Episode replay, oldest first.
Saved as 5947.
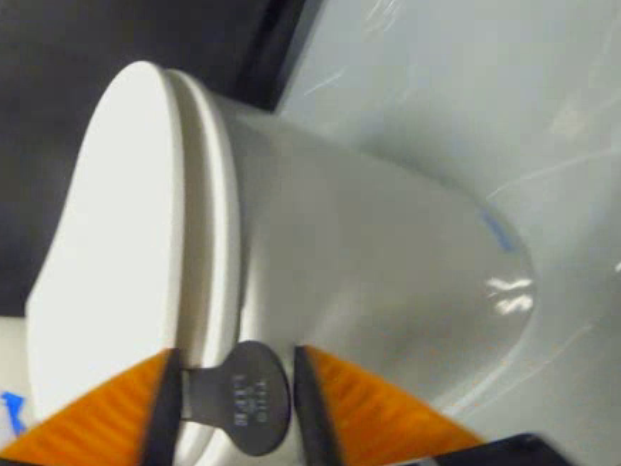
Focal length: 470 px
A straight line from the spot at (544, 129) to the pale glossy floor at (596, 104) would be 7.4 centimeters long.
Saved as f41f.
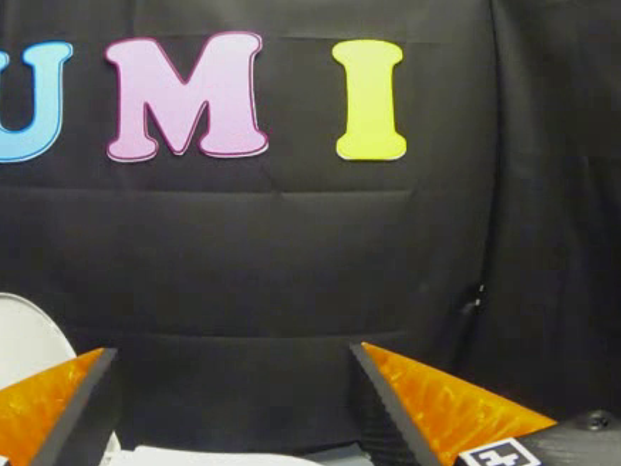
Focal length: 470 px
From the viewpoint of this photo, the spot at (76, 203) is 94.6 centimeters away.
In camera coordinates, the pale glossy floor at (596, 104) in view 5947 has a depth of 43.2 centimeters.
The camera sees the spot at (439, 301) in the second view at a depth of 111.8 centimeters.
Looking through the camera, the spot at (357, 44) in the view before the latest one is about 72.3 centimeters away.
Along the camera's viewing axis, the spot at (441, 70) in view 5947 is 59.5 centimeters out.
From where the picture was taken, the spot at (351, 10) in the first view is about 72.4 centimeters away.
